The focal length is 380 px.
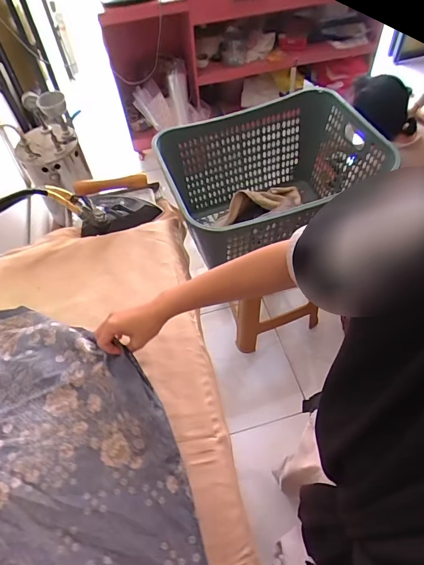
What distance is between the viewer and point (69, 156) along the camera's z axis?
5.340 feet

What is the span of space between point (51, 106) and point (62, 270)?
3.092ft

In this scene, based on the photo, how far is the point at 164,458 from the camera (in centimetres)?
51.2

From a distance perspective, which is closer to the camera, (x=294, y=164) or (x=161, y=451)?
(x=161, y=451)

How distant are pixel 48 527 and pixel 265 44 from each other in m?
2.060

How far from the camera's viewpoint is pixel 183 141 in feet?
3.670

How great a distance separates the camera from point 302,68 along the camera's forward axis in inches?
79.09

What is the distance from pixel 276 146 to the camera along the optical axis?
48.72 inches

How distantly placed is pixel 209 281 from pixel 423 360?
352mm

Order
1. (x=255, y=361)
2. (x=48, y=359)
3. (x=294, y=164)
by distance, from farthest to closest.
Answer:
(x=255, y=361) > (x=294, y=164) > (x=48, y=359)

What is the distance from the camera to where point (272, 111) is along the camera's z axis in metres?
1.103

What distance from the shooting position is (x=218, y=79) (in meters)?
1.980

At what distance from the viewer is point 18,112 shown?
8.063 feet

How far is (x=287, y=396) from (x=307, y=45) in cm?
173.3

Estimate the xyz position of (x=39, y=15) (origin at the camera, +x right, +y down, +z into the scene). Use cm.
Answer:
(-104.0, -161.1, 229.8)

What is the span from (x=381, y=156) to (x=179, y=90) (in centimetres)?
139.7

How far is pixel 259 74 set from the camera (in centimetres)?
199.3

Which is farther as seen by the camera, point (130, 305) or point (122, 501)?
point (130, 305)

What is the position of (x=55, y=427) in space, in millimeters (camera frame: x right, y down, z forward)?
(-231, 214, 564)

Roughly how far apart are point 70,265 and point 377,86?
1125 millimetres

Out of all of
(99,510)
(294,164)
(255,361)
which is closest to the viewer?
(99,510)

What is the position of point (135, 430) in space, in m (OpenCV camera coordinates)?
(-0.109, 0.210, 0.541)
